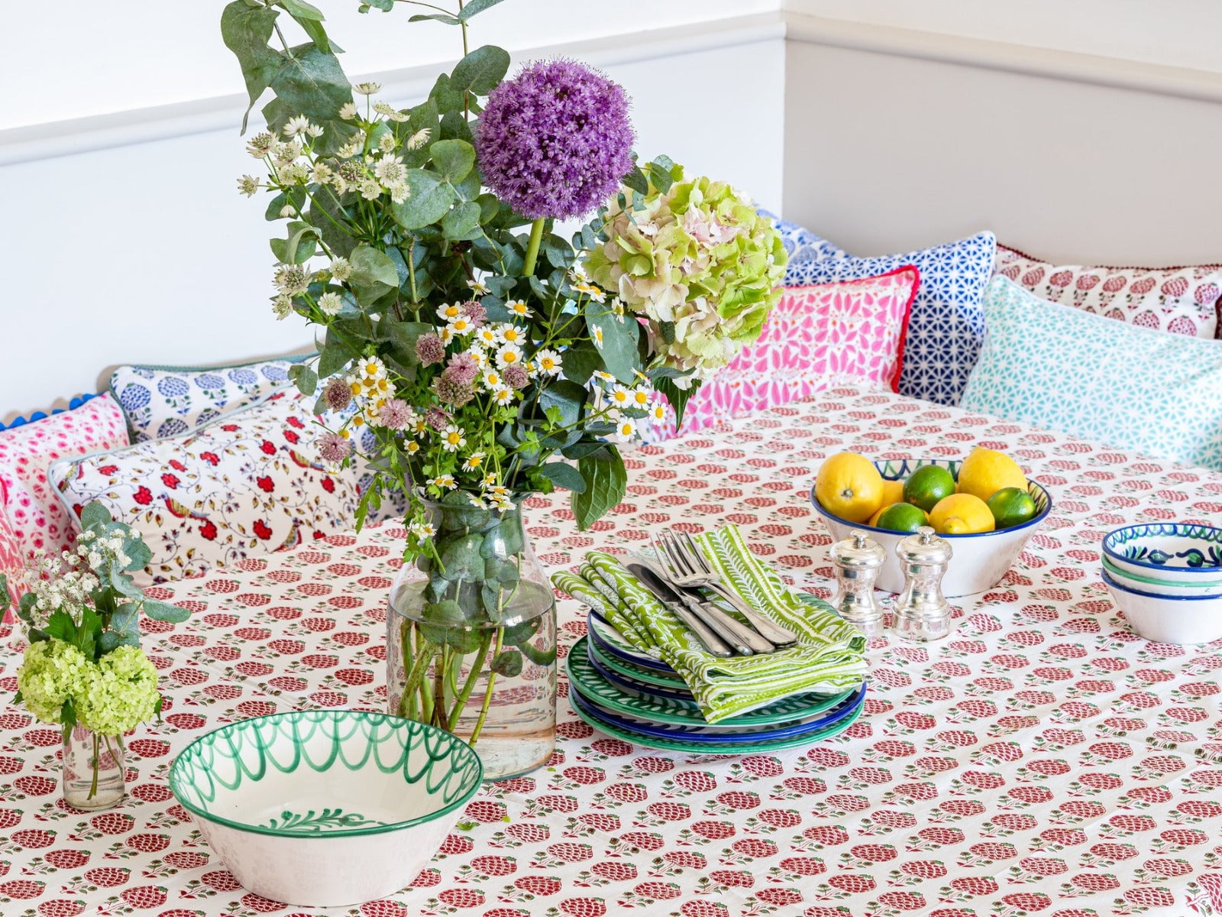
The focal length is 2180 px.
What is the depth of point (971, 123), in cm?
347.2
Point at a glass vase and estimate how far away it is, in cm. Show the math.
Position in the image: (476, 639)
Edge pixels: (455, 492), (499, 778)
Apparent size = √((499 - 455)² + (778 - 492)²) = 289 px
True size ≈ 22.0 cm
Distance = focal length × true size / apparent size = 2180 × 22.0 / 289 = 166.0 cm
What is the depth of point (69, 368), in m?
2.792
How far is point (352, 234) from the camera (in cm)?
158.6
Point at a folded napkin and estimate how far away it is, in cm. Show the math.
Position in the image: (728, 675)
Edge pixels: (553, 578), (865, 670)
Apparent size = √((865 - 553)² + (670 - 578)²) = 325 px
True size ≈ 26.7 cm
Distance = focal length × true size / apparent size = 2180 × 26.7 / 325 = 179.1 cm
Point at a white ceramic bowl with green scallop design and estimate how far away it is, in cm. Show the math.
Position in the image: (327, 801)
Edge pixels: (182, 804), (473, 794)
Apparent size = √((473 - 182)² + (804 - 794)²) = 291 px
True size ≈ 21.5 cm
Distance = focal length × true size / apparent size = 2180 × 21.5 / 291 = 161.1 cm
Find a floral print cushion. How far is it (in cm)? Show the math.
Position in the image: (219, 488)
Edge pixels: (65, 503), (353, 476)
Apparent size = √((353 - 65)² + (503 - 476)²) = 289 px
True size ≈ 34.4 cm
Distance = focal length × true size / apparent size = 2180 × 34.4 / 289 = 259.5 cm
